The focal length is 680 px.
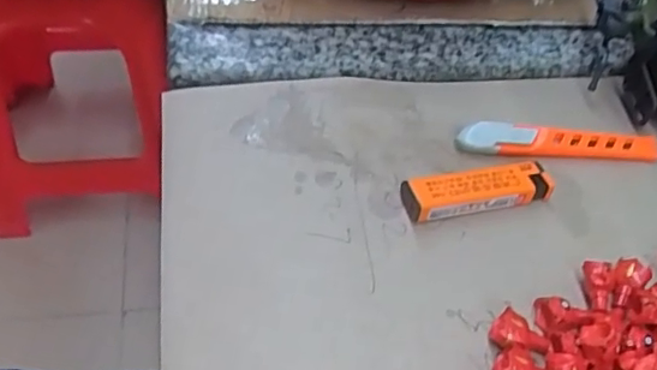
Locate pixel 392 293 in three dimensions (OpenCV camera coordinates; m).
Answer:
(0.030, 0.051, 0.319)

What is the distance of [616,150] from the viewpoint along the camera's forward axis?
39.1 cm

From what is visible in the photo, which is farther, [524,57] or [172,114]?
[524,57]

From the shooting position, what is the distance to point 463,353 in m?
0.303

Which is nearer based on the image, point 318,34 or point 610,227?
point 610,227

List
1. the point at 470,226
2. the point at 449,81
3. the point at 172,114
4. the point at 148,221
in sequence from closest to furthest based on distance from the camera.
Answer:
the point at 470,226 < the point at 172,114 < the point at 449,81 < the point at 148,221

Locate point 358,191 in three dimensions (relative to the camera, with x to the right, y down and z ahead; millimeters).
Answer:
(16, 3, 355)

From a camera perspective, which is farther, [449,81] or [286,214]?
[449,81]

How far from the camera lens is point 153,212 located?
114.2cm

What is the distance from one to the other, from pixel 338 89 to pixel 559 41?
6.46 inches

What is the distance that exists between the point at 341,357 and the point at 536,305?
95mm

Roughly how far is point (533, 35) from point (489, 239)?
178 mm

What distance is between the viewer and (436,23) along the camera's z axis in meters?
0.450

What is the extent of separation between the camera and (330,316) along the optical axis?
1.008 feet

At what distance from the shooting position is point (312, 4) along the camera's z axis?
1.461 feet

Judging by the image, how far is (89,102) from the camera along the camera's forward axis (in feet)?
4.476

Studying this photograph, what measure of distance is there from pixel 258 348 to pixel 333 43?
21.3 centimetres

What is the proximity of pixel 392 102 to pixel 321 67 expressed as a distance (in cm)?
4.9

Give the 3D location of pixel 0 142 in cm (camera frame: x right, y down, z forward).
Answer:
(-50.2, -6.5, 104.6)

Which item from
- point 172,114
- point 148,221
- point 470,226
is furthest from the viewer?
point 148,221

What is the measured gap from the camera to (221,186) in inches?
13.83

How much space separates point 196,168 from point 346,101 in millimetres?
99

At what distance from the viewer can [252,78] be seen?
0.404 metres
